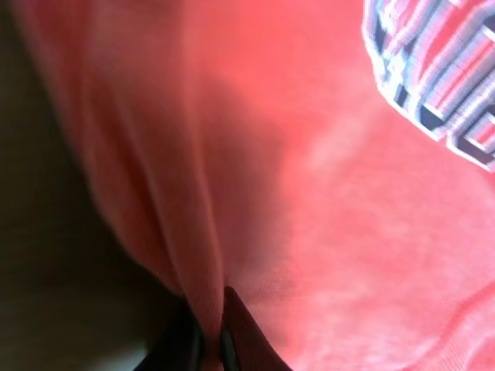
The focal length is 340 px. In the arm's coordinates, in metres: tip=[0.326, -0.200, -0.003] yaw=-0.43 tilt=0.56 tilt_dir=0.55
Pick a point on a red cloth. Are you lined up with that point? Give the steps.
Red cloth: at (277, 192)
Where the gripper would land: (199, 295)
Error right in the picture: about 0.025 m
Error up in the picture: about 0.032 m
Picture right, in the arm's axes = (cos(yaw), sin(yaw)) = (cos(-0.43), sin(-0.43)) = (0.909, -0.417)
Picture up, in the arm's axes = (-sin(yaw), cos(yaw)) = (0.417, 0.909)
Move = error right * picture right + error up * picture up = 0.025 * (0.909, -0.417) + 0.032 * (0.417, 0.909) = (0.036, 0.019) m
Goal = tip + move = (0.326, -0.200) + (0.036, 0.019) = (0.362, -0.181) m
Distance to move = sqrt(0.036^2 + 0.019^2) = 0.041 m
Lined up (within 0.02 m)? 0.041 >= 0.02, so no
